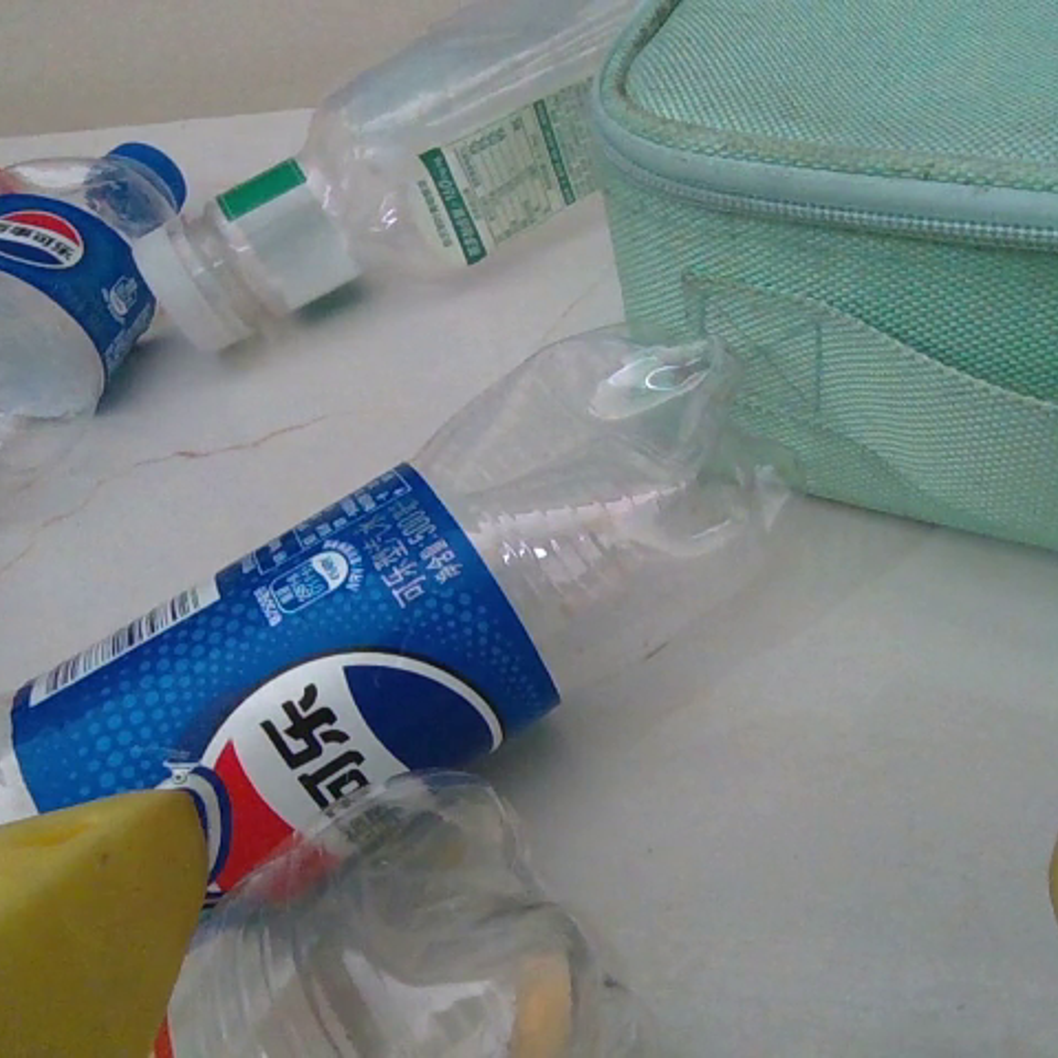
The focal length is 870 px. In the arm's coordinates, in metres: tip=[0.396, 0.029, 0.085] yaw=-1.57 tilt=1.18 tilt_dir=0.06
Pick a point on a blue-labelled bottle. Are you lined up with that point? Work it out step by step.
Blue-labelled bottle: pixel (360, 640)
Going straight down, the gripper lands at: (689, 995)
Gap right in the image ≈ -0.047 m
Gap up in the image ≈ 0.043 m
Image right, in the arm's axes = (cos(yaw), sin(yaw)) = (cos(-1.57), sin(-1.57)) = (0.001, -1.000)
Image up, in the arm's axes = (-sin(yaw), cos(yaw)) = (1.000, 0.001)
Move = gap right × image right + gap up × image up = -0.047 × (0.001, -1.000) + 0.043 × (1.000, 0.001) = (0.043, 0.047) m
Target = tip + move = (0.396, 0.029) + (0.043, 0.047) = (0.439, 0.076) m
Length of the move = √(0.043² + 0.047²) = 0.064 m
Lined up (within 0.02 m)? 0.064 ≥ 0.02, so no
